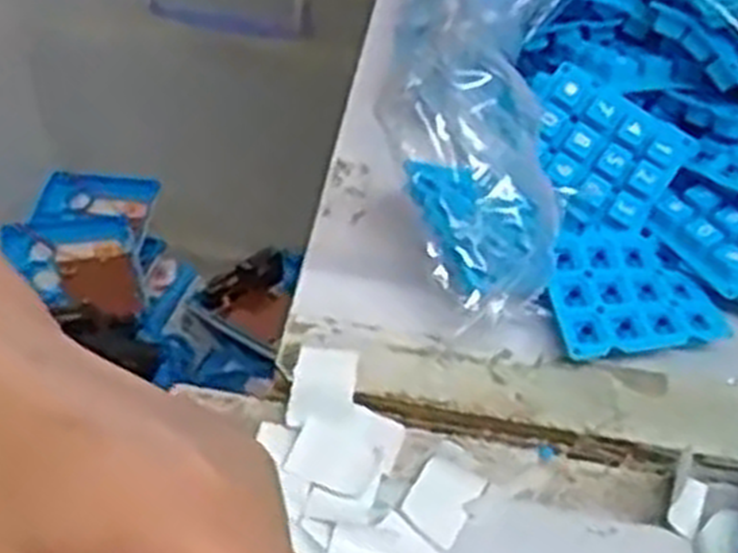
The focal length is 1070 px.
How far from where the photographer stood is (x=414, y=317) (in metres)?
0.382

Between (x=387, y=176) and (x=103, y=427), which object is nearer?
(x=103, y=427)

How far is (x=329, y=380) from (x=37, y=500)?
153mm

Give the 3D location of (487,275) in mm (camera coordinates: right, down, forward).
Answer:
(39, 0, 357)

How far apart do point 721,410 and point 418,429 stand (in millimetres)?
103

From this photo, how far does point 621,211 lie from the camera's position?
1.311ft

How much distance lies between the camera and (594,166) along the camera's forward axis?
1.323ft

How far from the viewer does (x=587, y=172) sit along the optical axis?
404 mm

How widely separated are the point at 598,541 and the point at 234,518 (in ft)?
0.534

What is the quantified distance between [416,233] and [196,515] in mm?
201

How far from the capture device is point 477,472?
356mm

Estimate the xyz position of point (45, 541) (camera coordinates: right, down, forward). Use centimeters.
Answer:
(-6.6, 5.4, 21.7)

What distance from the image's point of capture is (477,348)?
0.375 meters

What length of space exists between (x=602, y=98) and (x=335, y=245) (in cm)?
11.5

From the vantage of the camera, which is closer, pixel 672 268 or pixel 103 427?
pixel 103 427

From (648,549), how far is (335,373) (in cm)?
11.6

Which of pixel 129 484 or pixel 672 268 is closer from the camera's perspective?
pixel 129 484

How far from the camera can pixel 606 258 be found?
0.386 meters

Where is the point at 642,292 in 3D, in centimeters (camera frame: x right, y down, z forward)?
(9.7, 0.6, 38.2)

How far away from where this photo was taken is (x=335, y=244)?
1.334ft

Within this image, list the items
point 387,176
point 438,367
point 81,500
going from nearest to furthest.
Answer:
1. point 81,500
2. point 438,367
3. point 387,176

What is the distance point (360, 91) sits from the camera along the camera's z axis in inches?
19.19

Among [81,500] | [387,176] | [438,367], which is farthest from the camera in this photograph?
[387,176]
